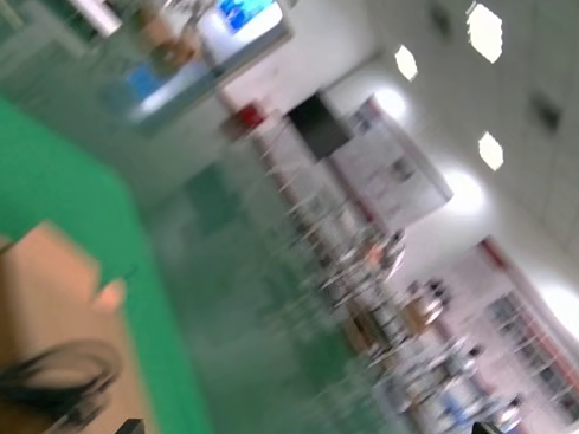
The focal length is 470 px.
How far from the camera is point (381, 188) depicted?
246.73 inches

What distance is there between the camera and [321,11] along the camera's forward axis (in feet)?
21.35

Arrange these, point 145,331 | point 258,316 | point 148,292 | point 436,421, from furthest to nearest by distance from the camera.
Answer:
point 436,421
point 258,316
point 148,292
point 145,331

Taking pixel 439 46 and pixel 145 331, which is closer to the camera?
pixel 145 331

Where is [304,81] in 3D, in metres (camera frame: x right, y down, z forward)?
(0.218, -1.913, 6.647)

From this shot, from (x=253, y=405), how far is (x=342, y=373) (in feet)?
5.82

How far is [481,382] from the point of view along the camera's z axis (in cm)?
470.6

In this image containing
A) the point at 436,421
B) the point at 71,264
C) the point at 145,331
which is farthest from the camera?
the point at 436,421

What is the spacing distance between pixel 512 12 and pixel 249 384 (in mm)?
3961

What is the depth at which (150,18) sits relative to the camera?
579.4 centimetres

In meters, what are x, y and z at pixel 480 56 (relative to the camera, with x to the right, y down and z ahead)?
(2.035, -1.716, 5.005)

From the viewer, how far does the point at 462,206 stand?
596.4cm

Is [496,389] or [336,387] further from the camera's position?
[496,389]

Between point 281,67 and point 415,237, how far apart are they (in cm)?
297.4

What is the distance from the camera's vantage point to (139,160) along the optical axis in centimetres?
323.6

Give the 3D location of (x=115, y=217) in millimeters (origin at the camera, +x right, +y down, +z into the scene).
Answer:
(-303, 0, 810)

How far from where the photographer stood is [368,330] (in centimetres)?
502.8

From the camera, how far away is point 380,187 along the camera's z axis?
6276 millimetres

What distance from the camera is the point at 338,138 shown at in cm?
635.6

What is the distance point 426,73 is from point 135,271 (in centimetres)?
619.9

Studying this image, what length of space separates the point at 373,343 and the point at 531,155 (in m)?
2.70

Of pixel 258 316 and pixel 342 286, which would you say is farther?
pixel 342 286

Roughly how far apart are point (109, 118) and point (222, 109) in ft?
11.34
